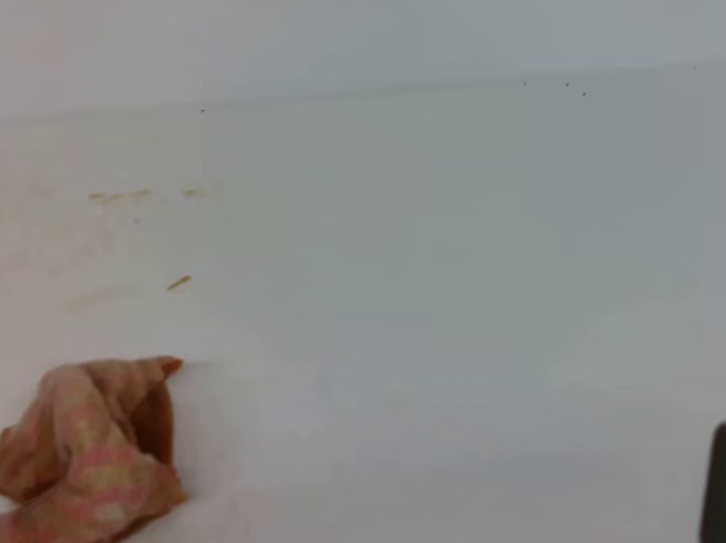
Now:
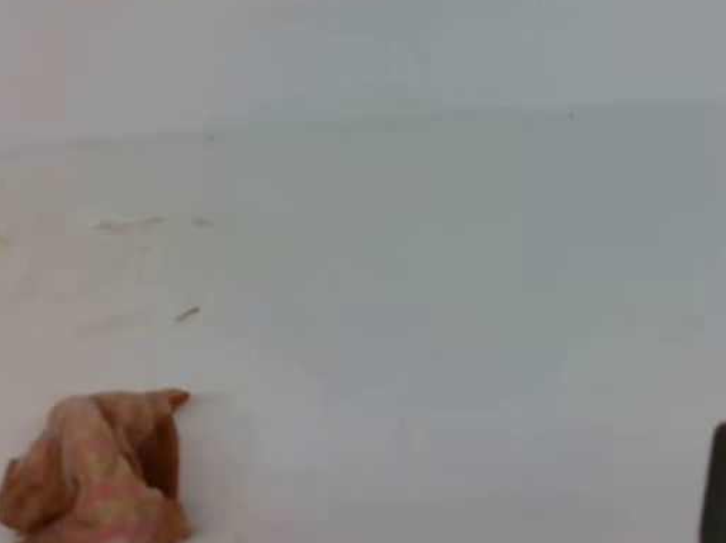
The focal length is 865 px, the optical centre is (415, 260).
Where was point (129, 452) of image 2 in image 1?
[121, 419]
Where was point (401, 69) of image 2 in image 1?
[393, 34]
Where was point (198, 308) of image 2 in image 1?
[189, 277]
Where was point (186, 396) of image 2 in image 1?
[178, 364]
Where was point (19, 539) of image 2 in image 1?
[14, 507]
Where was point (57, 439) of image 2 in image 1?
[49, 407]
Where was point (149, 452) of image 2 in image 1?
[141, 419]
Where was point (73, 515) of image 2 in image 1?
[66, 482]
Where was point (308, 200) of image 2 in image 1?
[301, 168]
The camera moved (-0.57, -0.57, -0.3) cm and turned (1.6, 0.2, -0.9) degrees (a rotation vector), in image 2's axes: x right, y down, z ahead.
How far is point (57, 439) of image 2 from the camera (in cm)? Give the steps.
In image 1: (49, 407)
Lens distortion: small
With the camera's turn undone = (49, 407) rotated by (-1.6, -0.2, 0.9) degrees = (41, 426)
Disparity in x = 41 - 57 = -16 px
Pixels from centre = 41 - 415 = -374 px
Depth = (focal length * move right - pixels from centre * move ahead) / disparity = (865 * (-0.57) - (-374) * (-0.3)) / (-16) = (-493.05 - 112.2) / (-16) = -605.25 / (-16) = 37.8 cm
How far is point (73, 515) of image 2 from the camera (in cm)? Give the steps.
In image 1: (66, 482)
Lens distortion: small
With the camera's turn undone = (66, 482) rotated by (-1.6, -0.2, 0.9) degrees = (56, 503)
Disparity in x = 56 - 73 = -17 px
Pixels from centre = 56 - 415 = -359 px
Depth = (focal length * move right - pixels from centre * move ahead) / disparity = (865 * (-0.57) - (-359) * (-0.3)) / (-17) = (-493.05 - 107.7) / (-17) = -600.75 / (-17) = 35.3 cm
